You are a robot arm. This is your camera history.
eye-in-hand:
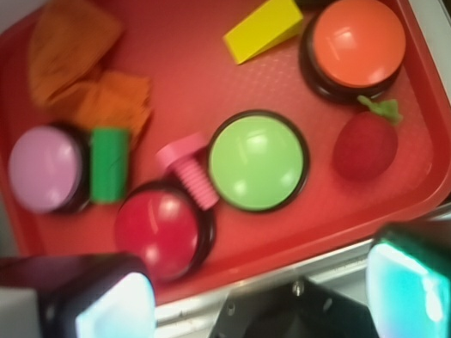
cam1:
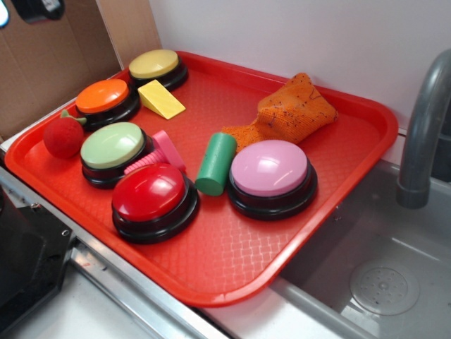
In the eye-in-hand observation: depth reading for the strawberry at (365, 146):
0.203 m
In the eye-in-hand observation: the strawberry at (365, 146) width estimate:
0.043 m
